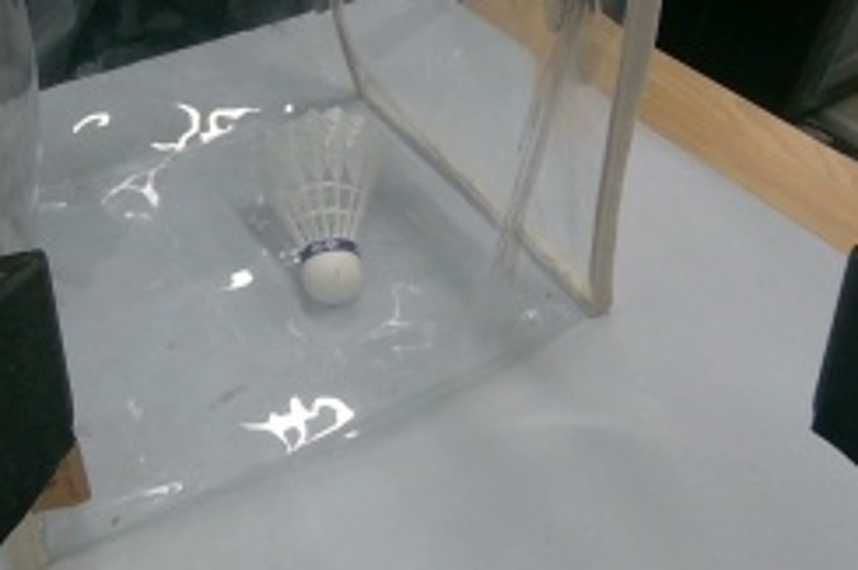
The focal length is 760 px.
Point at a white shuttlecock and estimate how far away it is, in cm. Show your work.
Position in the image: (320, 145)
Opposite edges: (274, 206), (365, 206)
Size in pixels = 365 - 274 = 91 px
True size ≈ 4.6 cm
Distance = focal length · true size / size in pixels = 760 · 4.6 / 91 = 38.4 cm
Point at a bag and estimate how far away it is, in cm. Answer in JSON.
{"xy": [260, 89], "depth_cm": 44.0}
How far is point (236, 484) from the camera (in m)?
0.27
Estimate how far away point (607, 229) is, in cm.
29.8
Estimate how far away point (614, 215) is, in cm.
29.4
